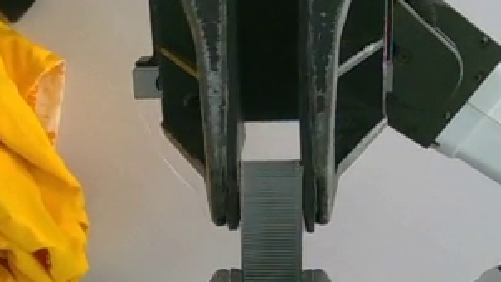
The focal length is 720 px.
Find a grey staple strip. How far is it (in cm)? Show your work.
Location: (272, 196)
Endpoints: (241, 243), (301, 243)
Span in pixels = 301 - 241 = 60 px
Real span ~ 1.2 cm
Distance = focal length * real span / span in pixels = 720 * 1.2 / 60 = 14.4 cm
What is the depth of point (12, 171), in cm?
54.7
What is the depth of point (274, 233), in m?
0.145
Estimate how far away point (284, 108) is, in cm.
21.9
